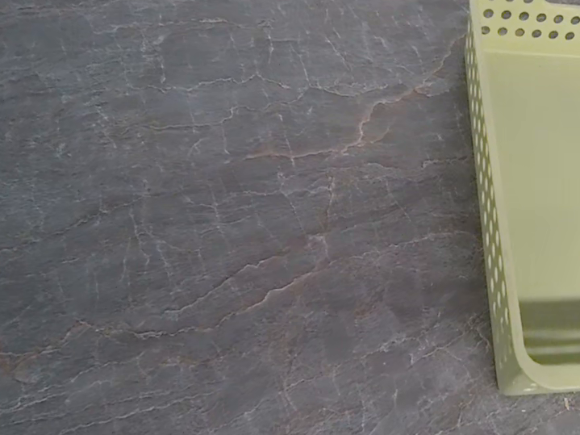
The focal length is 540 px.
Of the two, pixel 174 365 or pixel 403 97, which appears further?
pixel 403 97

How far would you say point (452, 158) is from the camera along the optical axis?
0.39 metres

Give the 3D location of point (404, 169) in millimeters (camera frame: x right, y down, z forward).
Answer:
(82, -33, 390)

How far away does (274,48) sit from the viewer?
0.45 m

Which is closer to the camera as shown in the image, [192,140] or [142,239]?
[142,239]

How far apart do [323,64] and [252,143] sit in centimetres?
8.4

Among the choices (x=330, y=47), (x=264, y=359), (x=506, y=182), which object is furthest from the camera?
(x=330, y=47)

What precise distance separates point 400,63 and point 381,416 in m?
0.26

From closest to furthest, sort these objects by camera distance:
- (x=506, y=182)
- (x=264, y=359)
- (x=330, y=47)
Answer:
(x=264, y=359), (x=506, y=182), (x=330, y=47)

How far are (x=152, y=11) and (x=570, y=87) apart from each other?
333mm

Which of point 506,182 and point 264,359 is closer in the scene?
point 264,359

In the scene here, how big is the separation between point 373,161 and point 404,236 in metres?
0.06

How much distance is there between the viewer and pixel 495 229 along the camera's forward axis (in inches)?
11.02

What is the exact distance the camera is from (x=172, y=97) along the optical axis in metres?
0.44

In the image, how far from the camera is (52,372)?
360 mm

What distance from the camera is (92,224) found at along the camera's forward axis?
15.69 inches

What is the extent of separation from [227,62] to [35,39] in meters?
0.13

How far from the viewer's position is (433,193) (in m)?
0.38

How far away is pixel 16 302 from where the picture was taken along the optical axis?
382mm

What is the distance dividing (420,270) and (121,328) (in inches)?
6.86

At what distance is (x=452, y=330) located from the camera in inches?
13.09

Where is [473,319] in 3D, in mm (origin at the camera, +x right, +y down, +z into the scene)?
(115, 62, 334)

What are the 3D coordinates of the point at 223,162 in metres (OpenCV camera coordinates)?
(-0.039, -0.035, 0.409)
